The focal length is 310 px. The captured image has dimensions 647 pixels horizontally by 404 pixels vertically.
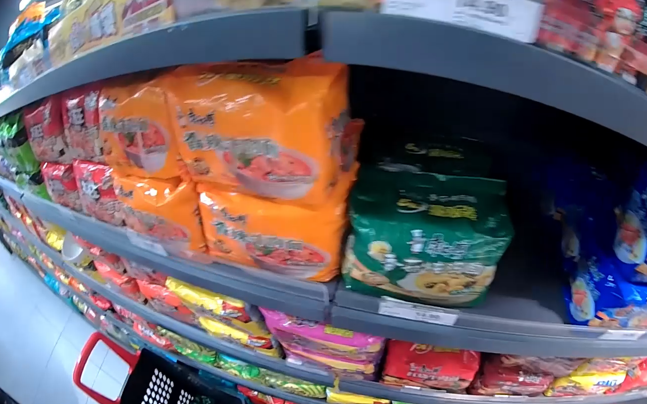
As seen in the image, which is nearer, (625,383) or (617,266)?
(617,266)

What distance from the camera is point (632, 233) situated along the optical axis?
0.771ft

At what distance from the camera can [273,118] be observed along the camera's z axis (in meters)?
0.267

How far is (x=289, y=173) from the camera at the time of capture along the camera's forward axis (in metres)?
0.307

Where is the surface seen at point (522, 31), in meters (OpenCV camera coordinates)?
(0.120, -0.115, 0.144)

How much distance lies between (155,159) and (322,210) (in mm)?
246

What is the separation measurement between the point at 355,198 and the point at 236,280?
9.06 inches

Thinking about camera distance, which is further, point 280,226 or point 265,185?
point 280,226

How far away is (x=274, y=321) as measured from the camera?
45.4 cm

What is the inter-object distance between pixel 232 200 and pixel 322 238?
0.127 metres

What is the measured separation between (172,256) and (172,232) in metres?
0.076

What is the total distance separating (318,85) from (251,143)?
0.092 meters

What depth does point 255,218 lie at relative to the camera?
37.7cm

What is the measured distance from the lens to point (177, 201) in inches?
15.32

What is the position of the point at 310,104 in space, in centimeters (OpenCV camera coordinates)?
(-1.3, -8.3, 25.3)

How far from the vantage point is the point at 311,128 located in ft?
0.884

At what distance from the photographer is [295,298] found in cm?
42.2

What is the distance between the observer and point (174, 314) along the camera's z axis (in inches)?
27.92

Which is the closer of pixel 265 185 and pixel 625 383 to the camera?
pixel 265 185

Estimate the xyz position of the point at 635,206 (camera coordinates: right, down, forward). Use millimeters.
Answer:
(388, -5, 235)

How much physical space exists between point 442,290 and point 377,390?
16.83 inches
